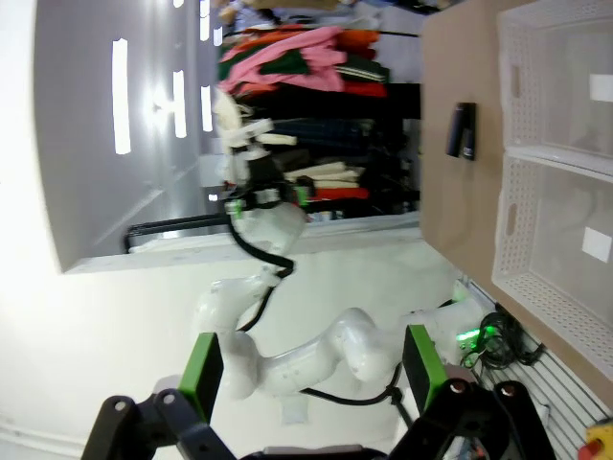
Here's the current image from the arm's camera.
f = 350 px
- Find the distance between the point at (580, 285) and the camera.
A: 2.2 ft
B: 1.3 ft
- B
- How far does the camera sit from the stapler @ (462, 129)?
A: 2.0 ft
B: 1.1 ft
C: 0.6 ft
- A
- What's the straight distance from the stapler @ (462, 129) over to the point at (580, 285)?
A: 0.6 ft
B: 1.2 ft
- B
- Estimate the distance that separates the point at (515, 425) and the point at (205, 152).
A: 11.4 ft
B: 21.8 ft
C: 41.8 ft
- B
